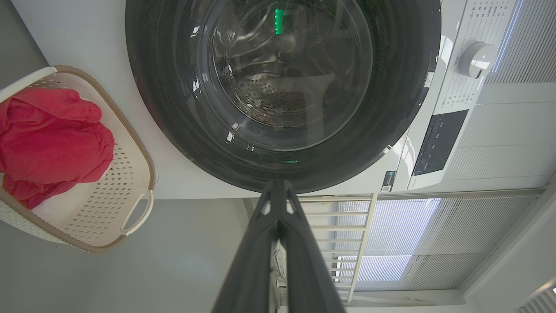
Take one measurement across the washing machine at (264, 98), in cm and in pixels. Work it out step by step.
Real span ≈ 65.0 cm
Opposite edges: (142, 98), (476, 98)
Span in the image = 476 - 142 = 334 px
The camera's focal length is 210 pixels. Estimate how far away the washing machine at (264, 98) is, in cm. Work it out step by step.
Distance from the camera = focal length × real span / span in the image = 210 × 65.0 / 334 = 40.9 cm
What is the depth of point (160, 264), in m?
0.725
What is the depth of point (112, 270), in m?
0.534
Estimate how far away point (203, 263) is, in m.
1.037
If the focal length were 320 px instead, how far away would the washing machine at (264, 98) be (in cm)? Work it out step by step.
Distance from the camera = focal length × real span / span in the image = 320 × 65.0 / 334 = 62.3 cm
